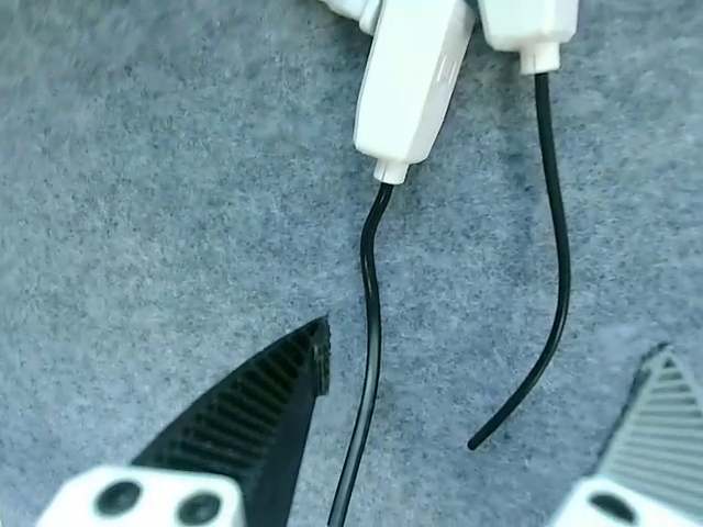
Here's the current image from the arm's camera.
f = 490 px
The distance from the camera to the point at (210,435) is 9 centimeters.
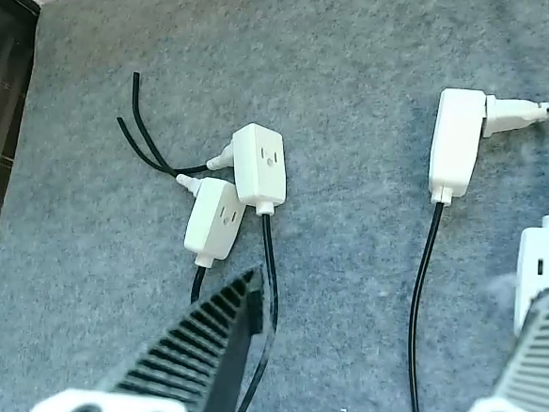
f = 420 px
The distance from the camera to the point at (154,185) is 39 centimeters.
